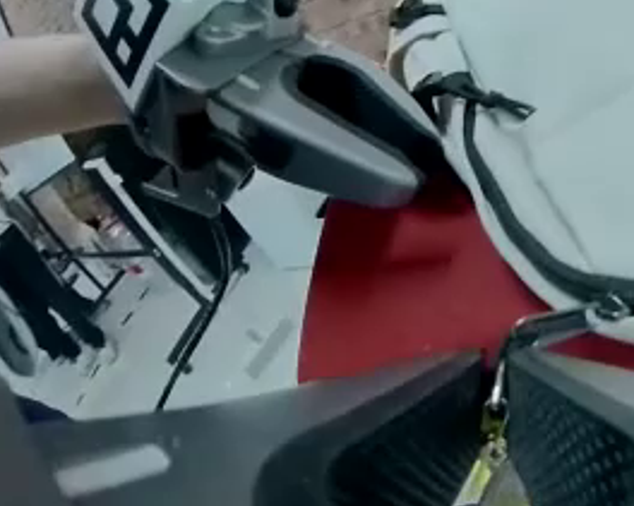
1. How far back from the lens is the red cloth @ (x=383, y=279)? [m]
0.20 meters
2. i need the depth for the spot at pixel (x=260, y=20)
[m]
0.18 meters
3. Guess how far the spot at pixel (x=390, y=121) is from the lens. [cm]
21 centimeters
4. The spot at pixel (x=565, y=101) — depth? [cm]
15 centimeters
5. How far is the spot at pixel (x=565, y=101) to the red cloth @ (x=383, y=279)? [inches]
6 inches
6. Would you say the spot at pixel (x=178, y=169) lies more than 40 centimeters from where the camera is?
No
